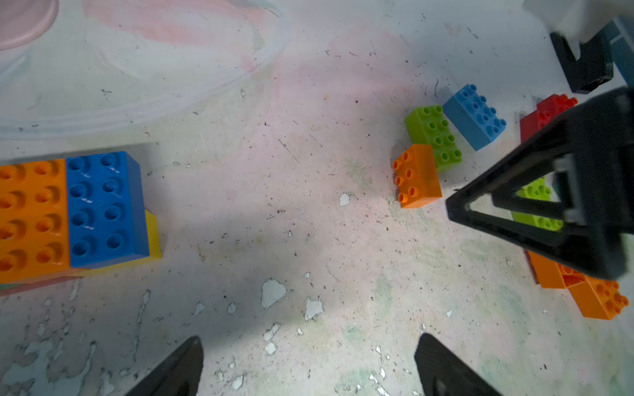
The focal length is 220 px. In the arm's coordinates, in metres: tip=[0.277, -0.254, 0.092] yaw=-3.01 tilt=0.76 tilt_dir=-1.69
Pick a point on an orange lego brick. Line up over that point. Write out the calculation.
Orange lego brick: at (417, 180)
Spot straight below the gripper: (285, 309)
Gap right in the image ≈ 0.108 m
Gap up in the image ≈ 0.098 m
Image right, in the arm's axes = (cos(yaw), sin(yaw)) = (cos(-3.01), sin(-3.01)) = (-0.991, -0.131)
Image up, in the arm's axes = (-sin(yaw), cos(yaw)) = (0.131, -0.991)
Move = gap right · image right + gap up · image up = 0.108 · (-0.991, -0.131) + 0.098 · (0.131, -0.991) = (-0.094, -0.111) m
Target = tip + move = (0.277, -0.254) + (-0.094, -0.111) = (0.183, -0.365) m
Distance to move = √((-0.094)² + (-0.111)²) = 0.145 m
Lined up to begin with (within 0.02 m)? 0.145 ≥ 0.02, so no
